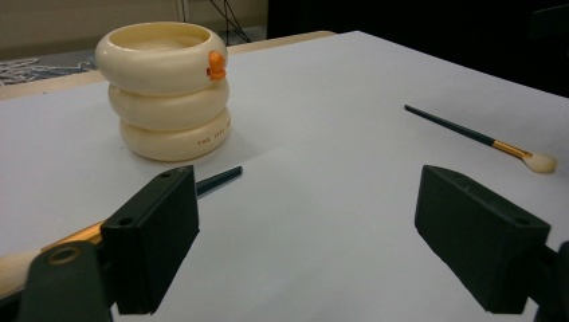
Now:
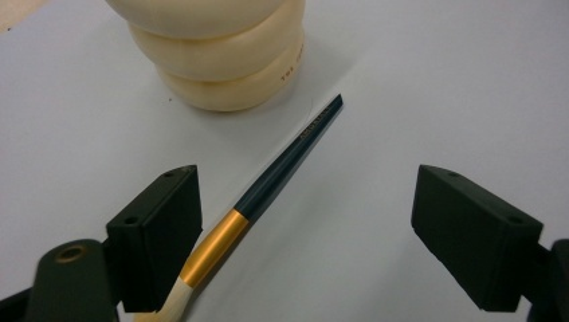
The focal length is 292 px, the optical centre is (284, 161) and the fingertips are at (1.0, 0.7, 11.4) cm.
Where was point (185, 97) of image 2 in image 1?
[129, 142]
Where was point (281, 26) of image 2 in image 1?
[205, 103]
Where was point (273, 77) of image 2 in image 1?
[191, 140]
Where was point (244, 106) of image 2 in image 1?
[168, 158]
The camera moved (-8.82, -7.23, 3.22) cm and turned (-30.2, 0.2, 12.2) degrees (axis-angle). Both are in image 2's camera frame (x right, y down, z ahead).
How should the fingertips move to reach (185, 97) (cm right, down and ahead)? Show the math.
Same point in image 1: (129, 142)
Lens distortion: small
Corrected for the turn = (129, 142) rotated by (30.2, -0.2, -12.2) degrees = (84, 9)
Disparity in x = 84 − 185 = -101 px
Pixels from centre = 84 − 284 = -200 px
Depth = (focal length × move right − pixels from centre × move ahead) ÷ disparity = (292 × (-8.82) − (-200) × 3.22) ÷ (-101) = (-2575.44 − (-644)) ÷ (-101) = -1931.44 ÷ (-101) = 19.1 cm
Right of the camera = (x − centre x) × depth ÷ focal length = (185 − 284) × 19.1 ÷ 292 = -6.5 cm
Down from the camera = (y − centre y) × depth ÷ focal length = (97 − 161) × 19.1 ÷ 292 = -4.2 cm
From the fingertips = (right, down, depth) − fingertips = (-6.5, -4.2, 19.1) − (1.0, 0.7, 11.4) = (-7.5, -4.9, 7.7) cm
If I closed now, would that point be between the fingertips? no
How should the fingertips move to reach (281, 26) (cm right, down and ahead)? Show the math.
Same point in image 1: (205, 103)
Lens distortion: small
Corrected for the turn = (205, 103) rotated by (30.2, -0.2, -12.2) degrees = (148, -68)
Disparity in x = 148 − 281 = -133 px
Pixels from centre = 148 − 284 = -136 px
Depth = (focal length × move right − pixels from centre × move ahead) ÷ disparity = (292 × (-8.82) − (-136) × 3.22) ÷ (-133) = (-2575.44 − (-437.92)) ÷ (-133) = -2137.52 ÷ (-133) = 16.1 cm
Right of the camera = (x − centre x) × depth ÷ focal length = (281 − 284) × 16.1 ÷ 292 = -0.2 cm
Down from the camera = (y − centre y) × depth ÷ focal length = (26 − 161) × 16.1 ÷ 292 = -7.4 cm
From the fingertips = (right, down, depth) − fingertips = (-0.2, -7.4, 16.1) − (1.0, 0.7, 11.4) = (-1.2, -8.1, 4.7) cm
If I closed now, would that point be between the fingertips? no
